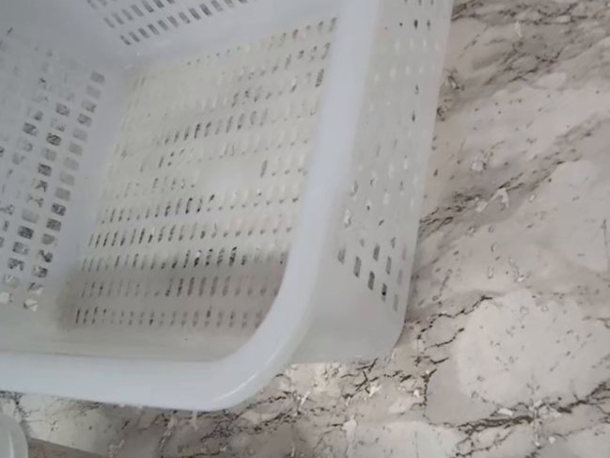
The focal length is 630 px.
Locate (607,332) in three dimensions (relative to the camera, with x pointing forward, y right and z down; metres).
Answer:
(0.214, 0.111, 0.035)

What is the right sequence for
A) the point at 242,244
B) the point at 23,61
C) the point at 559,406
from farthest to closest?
the point at 23,61
the point at 242,244
the point at 559,406

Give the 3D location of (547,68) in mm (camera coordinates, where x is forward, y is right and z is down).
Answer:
(274, 108, -66)

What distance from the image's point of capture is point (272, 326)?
0.179m

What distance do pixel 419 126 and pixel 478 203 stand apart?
41 mm

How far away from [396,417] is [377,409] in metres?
0.011

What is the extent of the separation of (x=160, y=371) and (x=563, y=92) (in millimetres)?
192

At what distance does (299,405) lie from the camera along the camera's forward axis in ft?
0.978

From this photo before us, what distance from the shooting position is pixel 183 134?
1.412ft

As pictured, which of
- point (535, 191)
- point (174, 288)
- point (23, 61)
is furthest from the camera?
point (23, 61)

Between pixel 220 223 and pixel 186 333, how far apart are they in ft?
0.200

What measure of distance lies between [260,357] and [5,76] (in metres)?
0.332

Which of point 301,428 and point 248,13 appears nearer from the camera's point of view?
point 301,428

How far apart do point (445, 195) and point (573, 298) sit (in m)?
0.080

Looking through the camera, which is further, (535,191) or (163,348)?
(163,348)

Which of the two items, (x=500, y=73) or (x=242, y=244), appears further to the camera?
(x=242, y=244)

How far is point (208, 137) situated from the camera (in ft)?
1.355

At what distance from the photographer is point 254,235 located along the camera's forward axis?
356mm

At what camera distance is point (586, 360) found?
215 mm

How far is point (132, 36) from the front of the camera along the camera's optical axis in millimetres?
480

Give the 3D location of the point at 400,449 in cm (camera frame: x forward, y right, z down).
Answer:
(25.3, 4.1, 8.6)

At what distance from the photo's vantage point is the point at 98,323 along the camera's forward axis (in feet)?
1.385

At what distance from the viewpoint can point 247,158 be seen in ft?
1.252
